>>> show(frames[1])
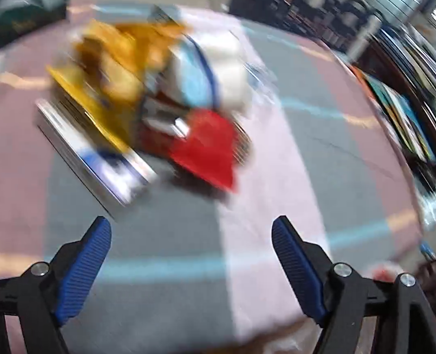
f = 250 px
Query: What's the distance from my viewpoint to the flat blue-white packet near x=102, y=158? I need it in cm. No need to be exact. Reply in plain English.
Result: From where the picture was taken, the flat blue-white packet near x=102, y=158 is about 19 centimeters away.
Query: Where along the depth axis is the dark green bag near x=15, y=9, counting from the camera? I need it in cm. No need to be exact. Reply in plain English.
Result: In this image, the depth of the dark green bag near x=15, y=9 is roughly 19 centimeters.
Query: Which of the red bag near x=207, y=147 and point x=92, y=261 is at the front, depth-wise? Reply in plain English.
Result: The nearer to the camera, of the red bag near x=207, y=147 and point x=92, y=261, is point x=92, y=261.
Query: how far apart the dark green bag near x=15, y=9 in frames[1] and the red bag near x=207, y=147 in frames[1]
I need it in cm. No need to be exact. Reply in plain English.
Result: In the real scene, the dark green bag near x=15, y=9 in frames[1] and the red bag near x=207, y=147 in frames[1] are separated by 32 centimeters, point to point.
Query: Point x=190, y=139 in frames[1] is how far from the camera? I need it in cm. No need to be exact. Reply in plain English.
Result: From where the picture was taken, point x=190, y=139 in frames[1] is about 22 centimeters away.
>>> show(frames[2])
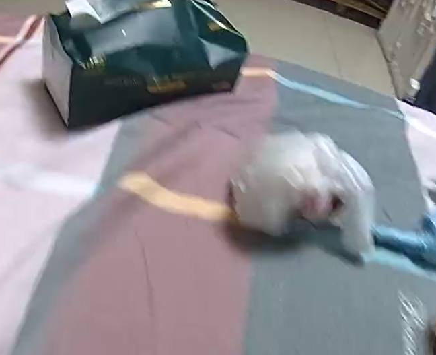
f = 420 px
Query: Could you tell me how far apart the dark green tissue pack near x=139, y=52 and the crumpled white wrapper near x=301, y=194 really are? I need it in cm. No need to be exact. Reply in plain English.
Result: Measured in 3D, the distance from the dark green tissue pack near x=139, y=52 to the crumpled white wrapper near x=301, y=194 is 16 centimeters.
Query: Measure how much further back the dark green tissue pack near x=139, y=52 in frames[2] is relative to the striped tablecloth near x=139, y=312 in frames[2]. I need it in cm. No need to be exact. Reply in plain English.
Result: The distance from the camera to the dark green tissue pack near x=139, y=52 in frames[2] exceeds that to the striped tablecloth near x=139, y=312 in frames[2] by 9 centimeters.
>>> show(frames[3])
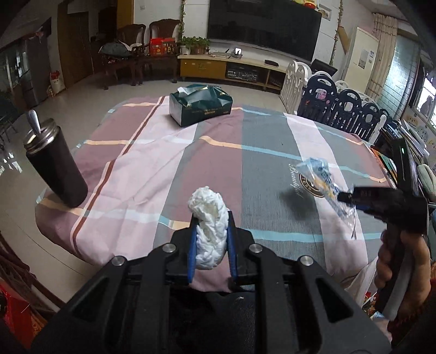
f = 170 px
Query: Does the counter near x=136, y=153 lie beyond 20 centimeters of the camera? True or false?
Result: True
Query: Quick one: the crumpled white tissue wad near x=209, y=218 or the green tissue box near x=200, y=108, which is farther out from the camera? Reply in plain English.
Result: Of the green tissue box near x=200, y=108 and the crumpled white tissue wad near x=209, y=218, the more distant from the viewpoint is the green tissue box.
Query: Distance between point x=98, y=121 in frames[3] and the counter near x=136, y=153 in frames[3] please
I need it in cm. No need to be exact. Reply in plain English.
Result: Point x=98, y=121 in frames[3] and the counter near x=136, y=153 in frames[3] are 158 centimeters apart.
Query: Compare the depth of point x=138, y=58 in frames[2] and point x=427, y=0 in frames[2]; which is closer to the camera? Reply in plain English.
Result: The nearer to the camera, of point x=138, y=58 in frames[2] and point x=427, y=0 in frames[2], is point x=138, y=58 in frames[2].
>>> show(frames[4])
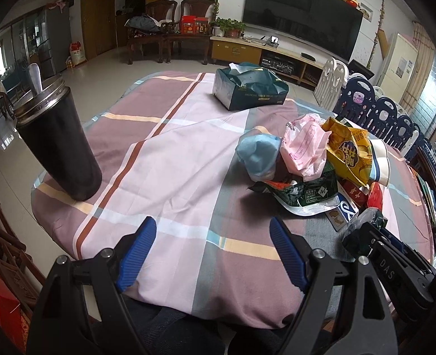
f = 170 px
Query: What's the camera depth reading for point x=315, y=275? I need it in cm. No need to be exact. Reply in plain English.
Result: From where the picture was taken, point x=315, y=275 is about 6 centimeters away.
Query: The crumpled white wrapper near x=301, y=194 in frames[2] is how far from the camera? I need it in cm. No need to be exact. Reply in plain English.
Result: The camera's distance to the crumpled white wrapper near x=301, y=194 in frames[2] comes out to 25 centimeters.
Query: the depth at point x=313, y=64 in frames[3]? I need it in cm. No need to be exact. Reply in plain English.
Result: The estimated depth of point x=313, y=64 in frames[3] from the camera is 179 centimeters.
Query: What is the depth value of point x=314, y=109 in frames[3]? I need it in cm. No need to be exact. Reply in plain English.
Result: The camera's distance to point x=314, y=109 in frames[3] comes out to 134 centimeters.
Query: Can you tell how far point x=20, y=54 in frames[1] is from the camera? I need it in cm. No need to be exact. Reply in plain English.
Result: Point x=20, y=54 in frames[1] lies at roughly 22 centimeters from the camera.
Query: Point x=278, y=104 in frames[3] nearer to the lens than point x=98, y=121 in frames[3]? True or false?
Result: False
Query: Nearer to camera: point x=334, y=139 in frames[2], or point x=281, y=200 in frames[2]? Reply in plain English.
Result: Between point x=281, y=200 in frames[2] and point x=334, y=139 in frames[2], the nearer to the camera turns out to be point x=281, y=200 in frames[2].
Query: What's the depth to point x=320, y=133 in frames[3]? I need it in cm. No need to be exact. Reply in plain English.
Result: The range from the camera to point x=320, y=133 in frames[3] is 48 centimeters.
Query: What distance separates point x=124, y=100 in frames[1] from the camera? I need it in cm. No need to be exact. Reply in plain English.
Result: Seen from the camera, point x=124, y=100 in frames[1] lies at a depth of 17 centimeters.
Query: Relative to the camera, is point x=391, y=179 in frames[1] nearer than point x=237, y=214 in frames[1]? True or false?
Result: False
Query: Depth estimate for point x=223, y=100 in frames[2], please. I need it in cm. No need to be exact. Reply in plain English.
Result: Seen from the camera, point x=223, y=100 in frames[2] lies at a depth of 36 centimeters.
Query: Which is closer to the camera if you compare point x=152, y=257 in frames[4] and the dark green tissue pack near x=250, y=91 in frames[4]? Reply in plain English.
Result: Of point x=152, y=257 in frames[4] and the dark green tissue pack near x=250, y=91 in frames[4], the camera is closer to point x=152, y=257 in frames[4].
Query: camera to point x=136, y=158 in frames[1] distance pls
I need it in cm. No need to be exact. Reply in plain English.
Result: From the lens, point x=136, y=158 in frames[1] is about 21 centimeters away.
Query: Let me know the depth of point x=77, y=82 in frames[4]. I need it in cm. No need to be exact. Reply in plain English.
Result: The z-distance from the camera to point x=77, y=82 in frames[4] is 164 centimeters.
